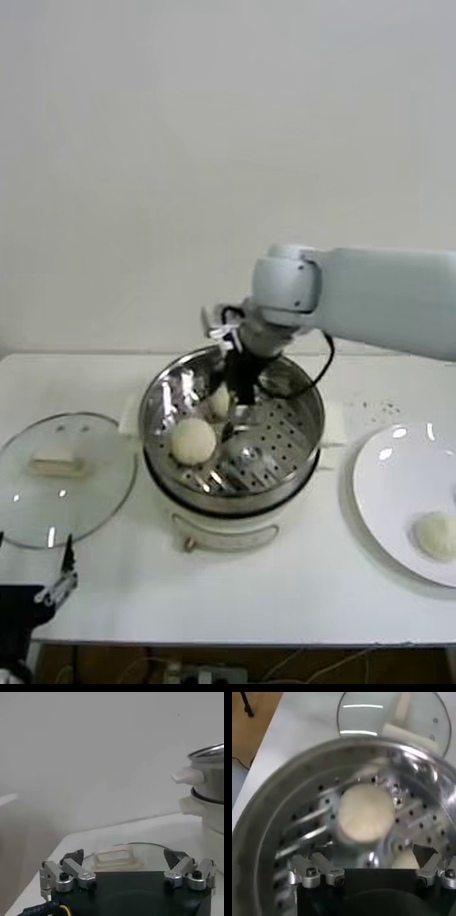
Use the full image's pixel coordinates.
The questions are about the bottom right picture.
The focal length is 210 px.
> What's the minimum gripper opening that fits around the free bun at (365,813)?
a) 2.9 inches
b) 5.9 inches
a)
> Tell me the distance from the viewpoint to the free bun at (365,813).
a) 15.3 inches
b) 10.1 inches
b)
